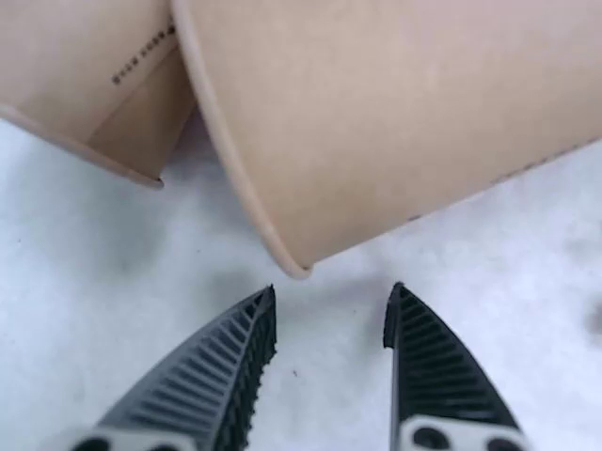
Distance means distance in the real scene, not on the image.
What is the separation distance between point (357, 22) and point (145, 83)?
5.7 cm

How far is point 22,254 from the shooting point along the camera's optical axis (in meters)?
0.17

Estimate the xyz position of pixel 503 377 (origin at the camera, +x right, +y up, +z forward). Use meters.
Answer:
(0.056, -0.042, 0.118)

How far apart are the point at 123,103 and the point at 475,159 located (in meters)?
0.08

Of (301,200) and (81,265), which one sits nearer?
(301,200)

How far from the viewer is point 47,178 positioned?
0.16 metres

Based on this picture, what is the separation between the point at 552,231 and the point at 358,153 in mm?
74

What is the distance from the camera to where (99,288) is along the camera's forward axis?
0.512 feet

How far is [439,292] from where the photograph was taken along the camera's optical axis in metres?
0.12

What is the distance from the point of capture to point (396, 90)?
70mm

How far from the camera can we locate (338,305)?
13.2cm

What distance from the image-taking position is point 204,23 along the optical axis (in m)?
0.07

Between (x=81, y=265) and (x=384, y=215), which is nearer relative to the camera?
(x=384, y=215)

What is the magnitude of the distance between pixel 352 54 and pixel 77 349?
0.482ft

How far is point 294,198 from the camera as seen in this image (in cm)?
7.6

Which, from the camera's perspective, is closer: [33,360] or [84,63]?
[84,63]

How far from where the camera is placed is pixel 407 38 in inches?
2.67

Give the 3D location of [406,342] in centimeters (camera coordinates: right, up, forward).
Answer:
(2.3, -2.6, 9.5)

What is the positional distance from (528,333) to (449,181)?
6.2 centimetres

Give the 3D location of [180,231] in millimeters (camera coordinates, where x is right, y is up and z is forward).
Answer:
(-42, -2, 148)
